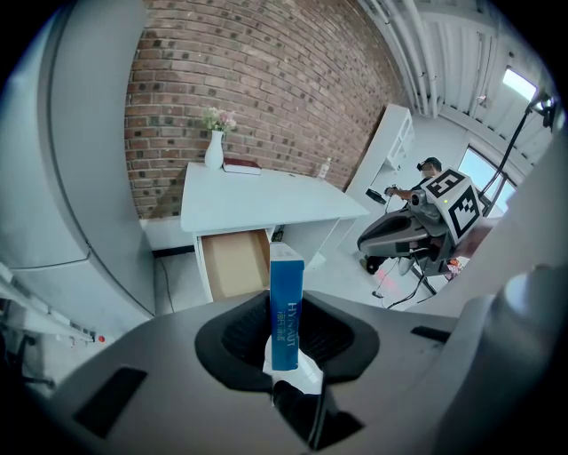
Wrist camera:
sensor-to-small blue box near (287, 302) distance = 9.2 cm
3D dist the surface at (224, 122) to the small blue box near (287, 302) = 84.2 cm
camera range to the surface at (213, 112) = 53.3 cm
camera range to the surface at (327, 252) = 150.9 cm
